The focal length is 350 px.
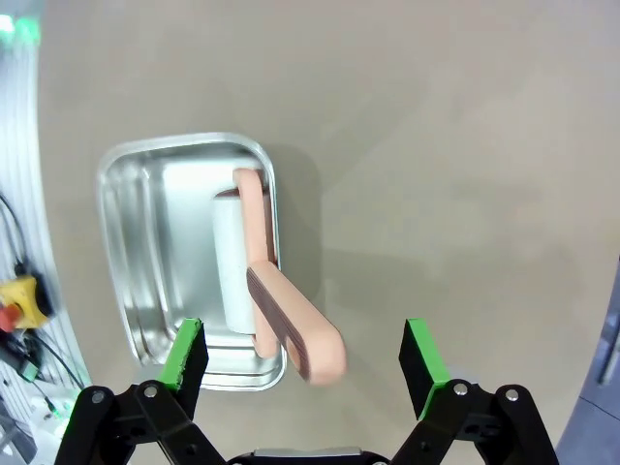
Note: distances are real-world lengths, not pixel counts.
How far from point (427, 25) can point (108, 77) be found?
270 mm

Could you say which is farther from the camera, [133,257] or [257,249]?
[133,257]

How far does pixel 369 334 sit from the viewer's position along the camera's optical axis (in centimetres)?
29.8

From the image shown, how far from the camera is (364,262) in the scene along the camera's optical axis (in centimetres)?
28.2

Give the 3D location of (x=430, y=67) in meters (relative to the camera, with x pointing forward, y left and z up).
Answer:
(0.239, -0.092, 0.133)

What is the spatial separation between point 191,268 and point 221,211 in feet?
0.283

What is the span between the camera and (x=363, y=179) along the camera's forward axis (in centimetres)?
26.5

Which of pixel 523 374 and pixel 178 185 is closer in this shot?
pixel 178 185

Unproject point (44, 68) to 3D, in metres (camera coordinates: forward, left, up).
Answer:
(0.242, 0.262, 0.168)

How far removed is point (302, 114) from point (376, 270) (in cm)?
13.7

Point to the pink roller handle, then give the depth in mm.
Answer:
[292, 325], 139 mm

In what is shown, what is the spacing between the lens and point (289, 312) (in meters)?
0.148

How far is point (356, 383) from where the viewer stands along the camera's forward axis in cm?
31.2

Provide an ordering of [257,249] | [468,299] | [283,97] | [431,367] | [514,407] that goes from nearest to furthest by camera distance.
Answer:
[514,407], [431,367], [257,249], [283,97], [468,299]

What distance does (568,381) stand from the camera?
1.016 feet

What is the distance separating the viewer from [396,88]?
0.245 meters

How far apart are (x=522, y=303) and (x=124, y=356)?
400mm

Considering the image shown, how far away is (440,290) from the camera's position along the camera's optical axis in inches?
11.24
